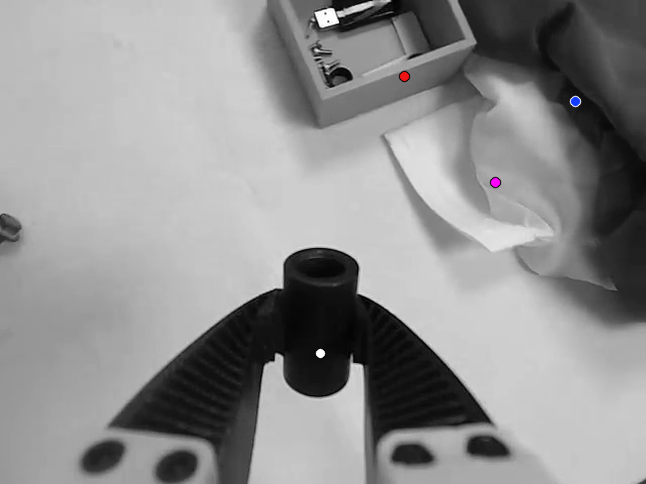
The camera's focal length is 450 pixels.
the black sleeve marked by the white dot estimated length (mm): 46
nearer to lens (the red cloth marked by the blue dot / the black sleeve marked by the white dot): black sleeve
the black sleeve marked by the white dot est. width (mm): 21
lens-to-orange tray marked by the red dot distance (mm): 273
